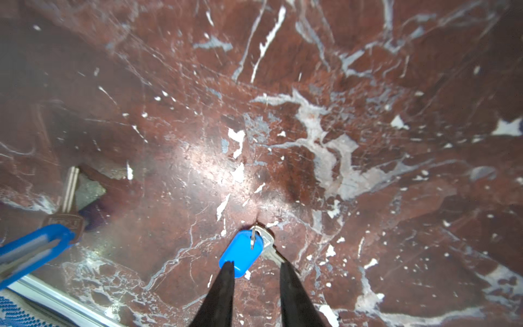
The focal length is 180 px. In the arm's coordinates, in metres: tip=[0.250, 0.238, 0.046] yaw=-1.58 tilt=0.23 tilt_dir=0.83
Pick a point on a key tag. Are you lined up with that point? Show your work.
Key tag: at (238, 253)
Going straight down, the gripper lands at: (266, 223)
Gap right in the picture ≈ -0.019 m
Gap up in the picture ≈ -0.022 m
Picture right, in the arm's axes = (cos(yaw), sin(yaw)) = (cos(-1.58), sin(-1.58)) = (-0.009, -1.000)
Picture up, in the arm's axes = (-sin(yaw), cos(yaw)) = (1.000, -0.009)
Move = gap right × picture right + gap up × picture up = -0.019 × (-0.009, -1.000) + (-0.022) × (1.000, -0.009) = (-0.022, 0.019) m
New position = tip + move = (0.250, 0.238) + (-0.022, 0.019) = (0.228, 0.257) m
Distance to move = √((-0.022)² + 0.019²) = 0.029 m
Lined up (within 0.02 m)? 0.029 ≥ 0.02, so no
